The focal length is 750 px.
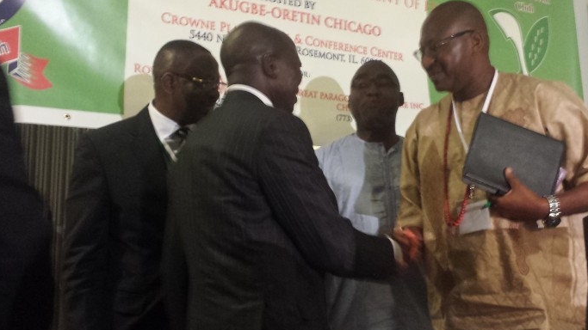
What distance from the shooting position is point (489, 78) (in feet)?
7.56

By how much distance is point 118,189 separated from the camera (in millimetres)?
2418

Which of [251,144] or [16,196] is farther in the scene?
[251,144]

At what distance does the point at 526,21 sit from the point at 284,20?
1261mm

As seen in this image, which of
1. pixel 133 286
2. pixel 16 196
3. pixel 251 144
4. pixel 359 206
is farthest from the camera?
pixel 359 206

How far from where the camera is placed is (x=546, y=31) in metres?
3.52

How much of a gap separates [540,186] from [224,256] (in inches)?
34.5

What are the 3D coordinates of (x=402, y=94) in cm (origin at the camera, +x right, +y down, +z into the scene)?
(45, -30, 310)

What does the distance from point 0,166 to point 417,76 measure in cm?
219

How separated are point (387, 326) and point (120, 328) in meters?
0.91

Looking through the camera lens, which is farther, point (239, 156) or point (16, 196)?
point (239, 156)

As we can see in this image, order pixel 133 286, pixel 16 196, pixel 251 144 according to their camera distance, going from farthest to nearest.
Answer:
pixel 133 286 > pixel 251 144 > pixel 16 196

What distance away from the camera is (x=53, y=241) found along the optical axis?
261 cm

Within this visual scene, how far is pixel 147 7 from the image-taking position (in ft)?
8.89

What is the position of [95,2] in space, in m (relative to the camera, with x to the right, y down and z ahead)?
(-0.69, -0.57, 2.63)

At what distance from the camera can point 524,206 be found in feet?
6.51

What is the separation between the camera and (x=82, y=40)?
8.53 ft

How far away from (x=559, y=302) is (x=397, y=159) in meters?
1.00

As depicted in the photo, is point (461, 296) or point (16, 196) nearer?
point (16, 196)

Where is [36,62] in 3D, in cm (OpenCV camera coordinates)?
(-86, -34, 253)

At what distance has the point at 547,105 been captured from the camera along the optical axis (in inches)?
85.5

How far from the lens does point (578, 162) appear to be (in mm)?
2126

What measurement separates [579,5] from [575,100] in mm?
1687
